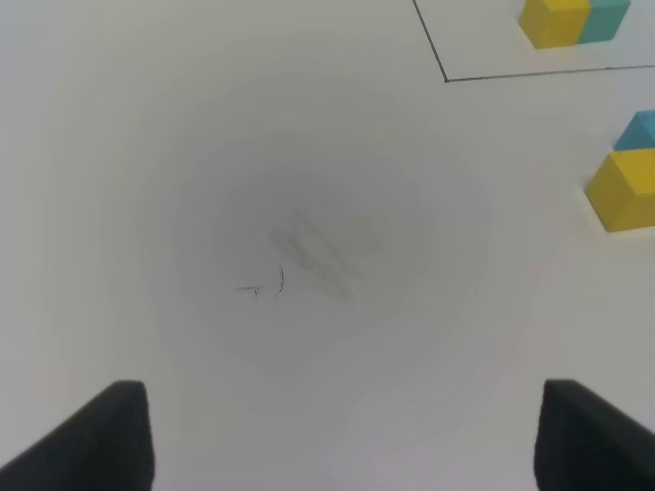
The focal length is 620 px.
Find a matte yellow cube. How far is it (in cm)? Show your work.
Position in the image: (621, 188)
Edge pixels: (620, 151), (620, 230)
Size in the image = 230 - 151 = 79 px
Real size ≈ 5.4 cm
Depth = focal length * real size / size in the image = 620 * 5.4 / 79 = 42.4 cm
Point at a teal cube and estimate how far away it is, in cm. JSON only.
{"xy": [599, 23], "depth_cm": 54.8}
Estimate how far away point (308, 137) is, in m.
0.47
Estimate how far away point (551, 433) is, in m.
0.12
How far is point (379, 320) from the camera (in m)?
0.39
